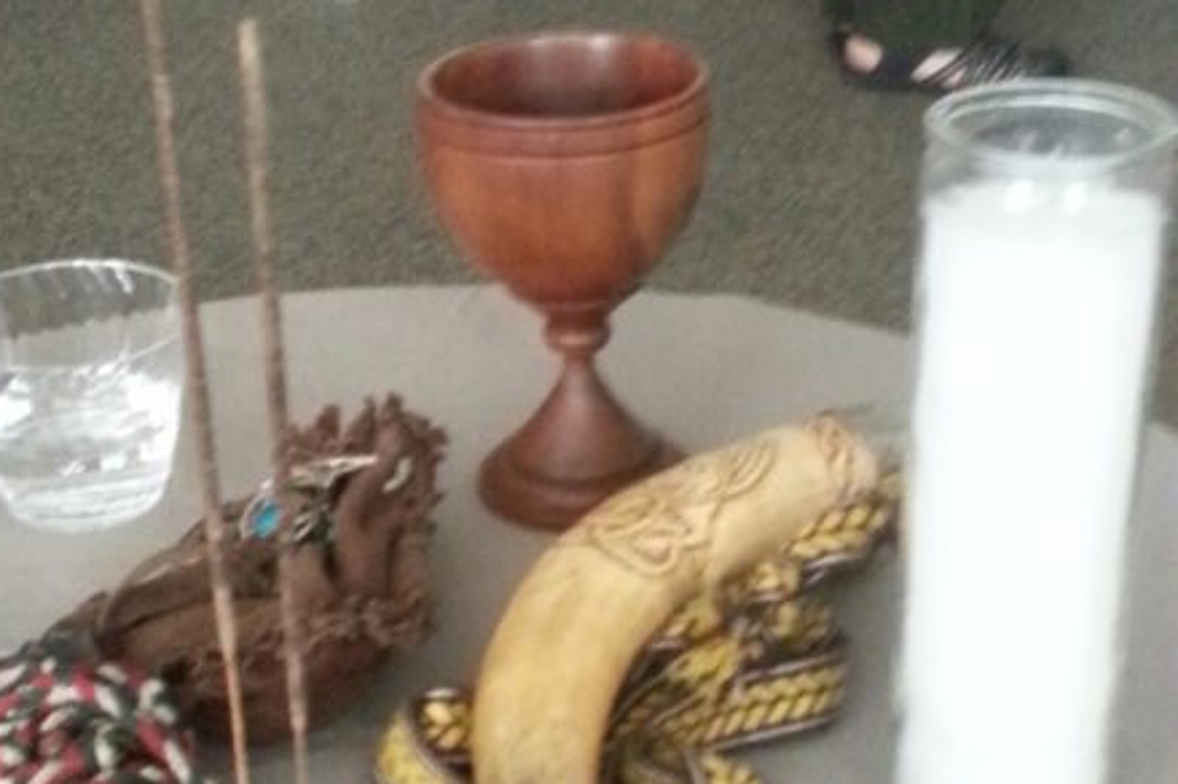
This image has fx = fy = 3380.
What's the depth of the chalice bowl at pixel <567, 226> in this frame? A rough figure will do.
102 cm
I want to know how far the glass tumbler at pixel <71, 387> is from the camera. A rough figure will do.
113 cm
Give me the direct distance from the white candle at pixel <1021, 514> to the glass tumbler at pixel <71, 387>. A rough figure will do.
39 cm
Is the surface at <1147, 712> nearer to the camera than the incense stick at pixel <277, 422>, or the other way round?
the incense stick at pixel <277, 422>
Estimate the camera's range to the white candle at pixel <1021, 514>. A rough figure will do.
87 cm
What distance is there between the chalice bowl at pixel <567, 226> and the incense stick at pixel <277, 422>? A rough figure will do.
24 cm
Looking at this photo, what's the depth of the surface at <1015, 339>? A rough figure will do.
84 cm
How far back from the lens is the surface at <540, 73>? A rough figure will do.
106 cm
